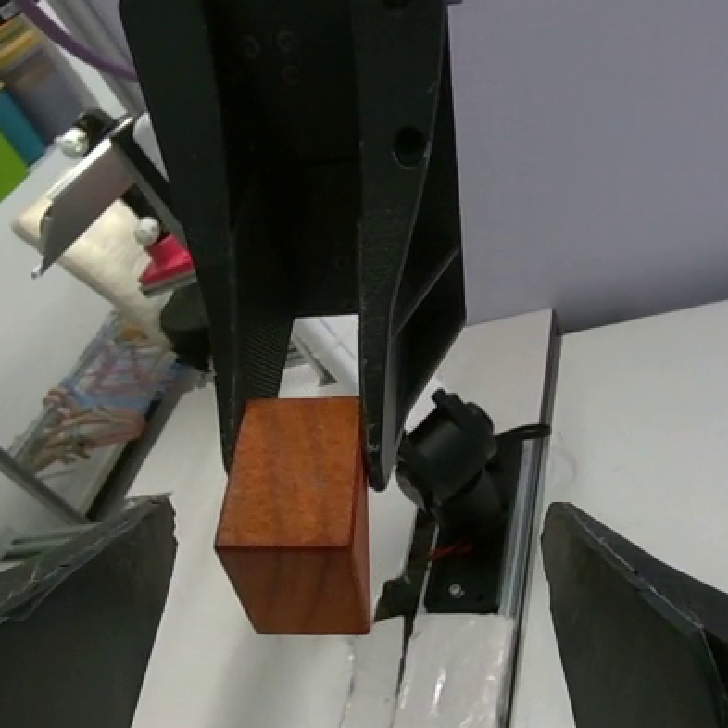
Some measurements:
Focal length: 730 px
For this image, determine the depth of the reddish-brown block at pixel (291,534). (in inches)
About 6.0 inches from the camera.

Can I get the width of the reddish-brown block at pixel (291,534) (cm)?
I'd say 3.1 centimeters.

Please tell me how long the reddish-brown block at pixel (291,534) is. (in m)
Approximately 0.056 meters.

